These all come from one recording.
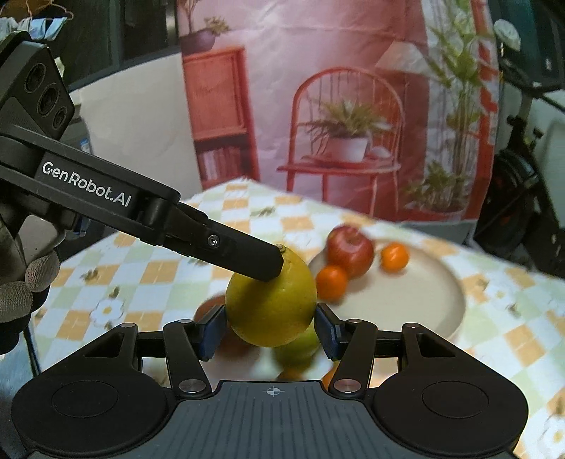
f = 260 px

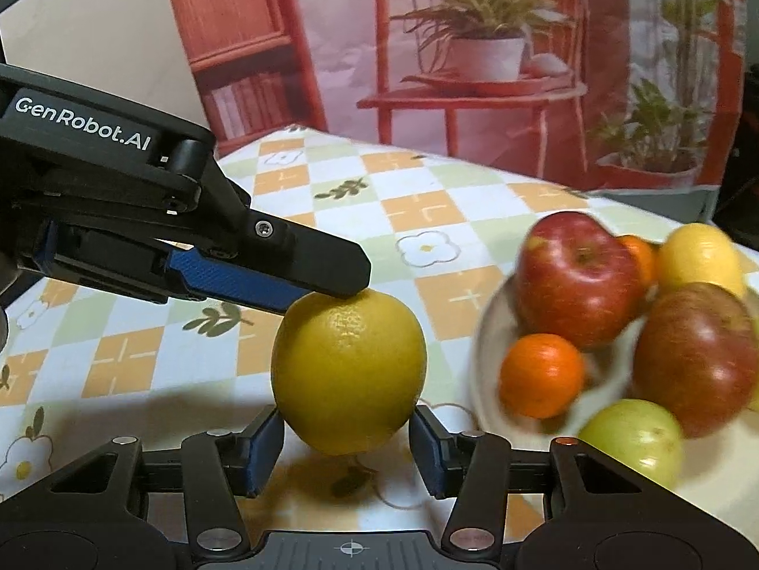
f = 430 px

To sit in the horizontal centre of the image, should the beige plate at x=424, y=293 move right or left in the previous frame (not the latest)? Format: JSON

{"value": "left"}

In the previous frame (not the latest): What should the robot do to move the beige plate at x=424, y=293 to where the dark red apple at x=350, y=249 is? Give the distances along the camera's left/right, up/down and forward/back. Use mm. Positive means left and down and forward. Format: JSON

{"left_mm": 96, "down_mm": -54, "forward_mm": 12}

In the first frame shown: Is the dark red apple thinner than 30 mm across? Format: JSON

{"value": false}

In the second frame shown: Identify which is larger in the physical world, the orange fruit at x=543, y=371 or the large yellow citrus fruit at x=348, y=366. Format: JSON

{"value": "large yellow citrus fruit"}

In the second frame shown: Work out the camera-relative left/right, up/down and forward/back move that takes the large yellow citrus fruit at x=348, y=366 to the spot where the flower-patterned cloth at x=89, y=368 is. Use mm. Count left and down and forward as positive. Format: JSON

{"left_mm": 174, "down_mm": 23, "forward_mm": 134}

